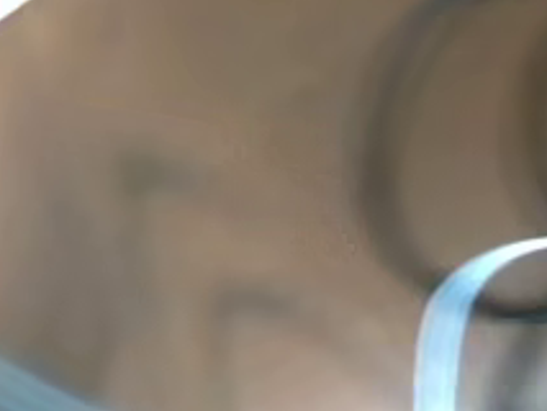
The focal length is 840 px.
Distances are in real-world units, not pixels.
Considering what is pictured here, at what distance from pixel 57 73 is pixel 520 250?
0.29m

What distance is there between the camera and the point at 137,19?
0.45 m

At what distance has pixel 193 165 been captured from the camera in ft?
1.27

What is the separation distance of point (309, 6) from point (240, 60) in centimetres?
4.1

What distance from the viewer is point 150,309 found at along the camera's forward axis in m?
0.38

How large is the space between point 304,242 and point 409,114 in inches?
2.60

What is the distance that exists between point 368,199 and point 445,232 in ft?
0.12

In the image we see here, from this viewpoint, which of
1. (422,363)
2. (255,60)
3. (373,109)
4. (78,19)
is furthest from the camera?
(78,19)

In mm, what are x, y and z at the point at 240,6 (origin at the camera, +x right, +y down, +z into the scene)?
(-14, -94, 401)

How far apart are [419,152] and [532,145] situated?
45mm

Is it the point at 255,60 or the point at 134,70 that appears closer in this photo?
the point at 255,60

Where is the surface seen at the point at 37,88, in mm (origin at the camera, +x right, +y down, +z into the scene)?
(-130, -65, 483)

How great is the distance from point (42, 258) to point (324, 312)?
179 mm

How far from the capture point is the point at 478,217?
11.47 inches

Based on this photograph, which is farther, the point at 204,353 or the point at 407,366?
the point at 204,353

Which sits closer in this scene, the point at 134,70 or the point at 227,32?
the point at 227,32

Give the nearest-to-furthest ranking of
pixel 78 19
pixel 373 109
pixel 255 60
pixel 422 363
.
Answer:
1. pixel 422 363
2. pixel 373 109
3. pixel 255 60
4. pixel 78 19

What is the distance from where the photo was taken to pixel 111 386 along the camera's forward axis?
37.9cm

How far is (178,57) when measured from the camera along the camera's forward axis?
0.42 meters

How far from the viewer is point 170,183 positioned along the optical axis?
15.52 inches

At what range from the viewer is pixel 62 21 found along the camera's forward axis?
487 mm

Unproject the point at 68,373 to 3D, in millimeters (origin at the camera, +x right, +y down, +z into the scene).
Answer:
(-94, 78, 398)

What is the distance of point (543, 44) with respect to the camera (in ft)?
0.97
